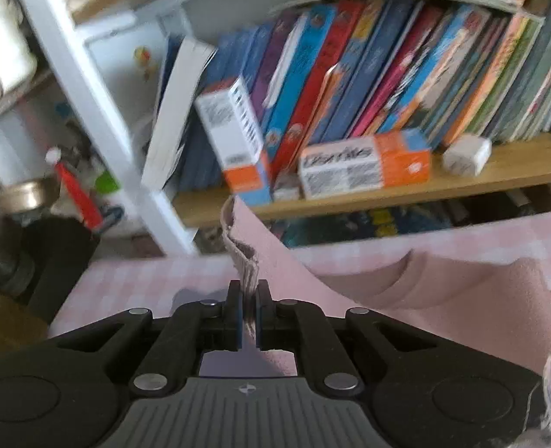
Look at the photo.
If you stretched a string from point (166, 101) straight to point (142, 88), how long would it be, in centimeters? Straight line: 16.6 centimeters.
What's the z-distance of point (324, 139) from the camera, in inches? Its depth is about 14.8 inches.
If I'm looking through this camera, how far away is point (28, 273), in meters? Approximately 0.390 meters.
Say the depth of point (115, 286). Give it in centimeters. 41.6 centimeters from the camera.
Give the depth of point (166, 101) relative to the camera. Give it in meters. Point (166, 101) sits about 0.290 meters away.
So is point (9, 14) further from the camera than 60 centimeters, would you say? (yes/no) No
